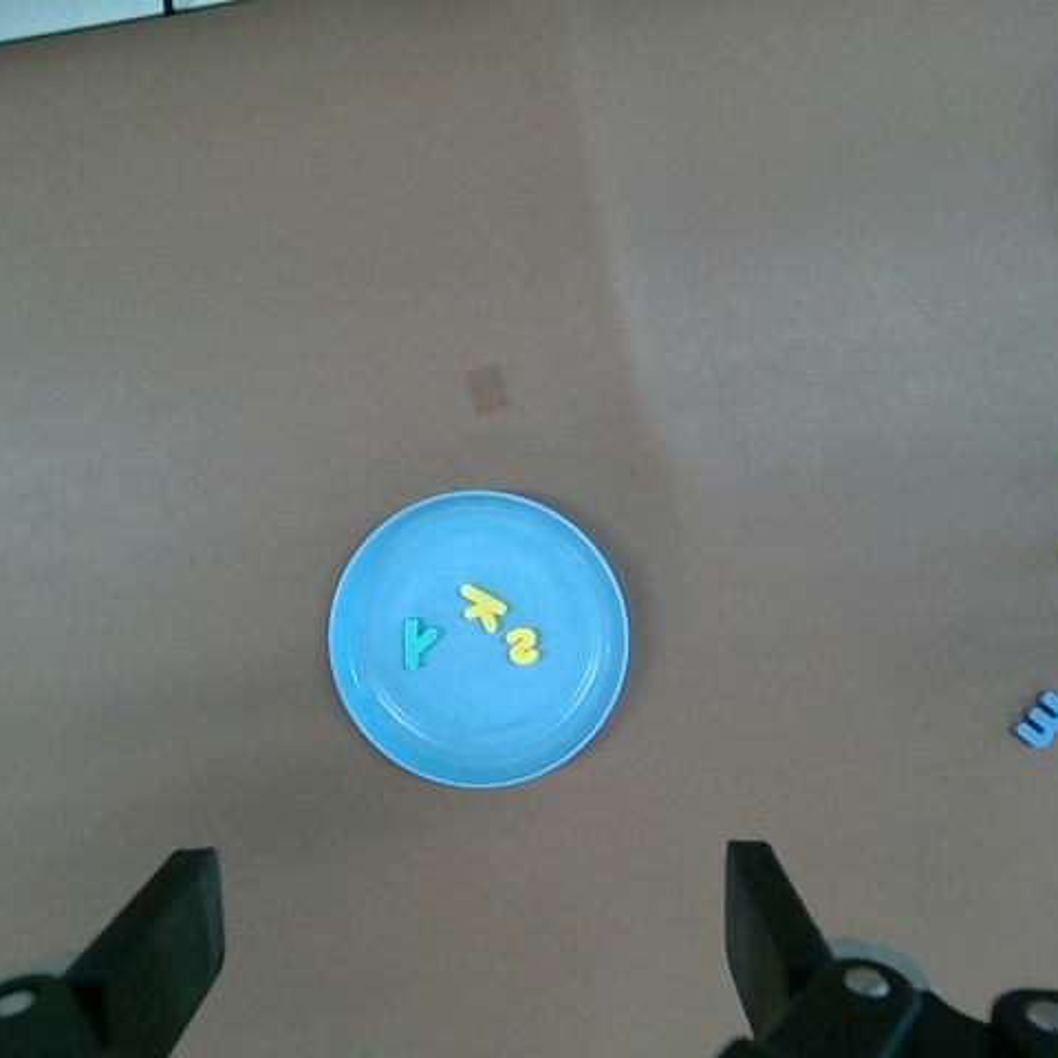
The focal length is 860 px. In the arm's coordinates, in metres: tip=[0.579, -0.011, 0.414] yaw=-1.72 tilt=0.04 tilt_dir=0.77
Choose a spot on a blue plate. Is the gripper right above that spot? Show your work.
Blue plate: pixel (371, 706)
Spot straight below the gripper: (536, 590)
Offset right in the image ≈ -0.112 m
Offset up in the image ≈ -0.076 m
Image right, in the arm's axes = (cos(yaw), sin(yaw)) = (cos(-1.72), sin(-1.72)) = (-0.149, -0.989)
Image up, in the arm's axes = (-sin(yaw), cos(yaw)) = (0.989, -0.149)
Move = offset right * image right + offset up * image up = -0.112 * (-0.149, -0.989) + (-0.076) * (0.989, -0.149) = (-0.058, 0.122) m
New position = tip + move = (0.579, -0.011) + (-0.058, 0.122) = (0.521, 0.111) m
Distance to move = sqrt((-0.058)^2 + 0.122^2) = 0.135 m
Lined up (within 0.02 m)? 0.135 >= 0.02, so no
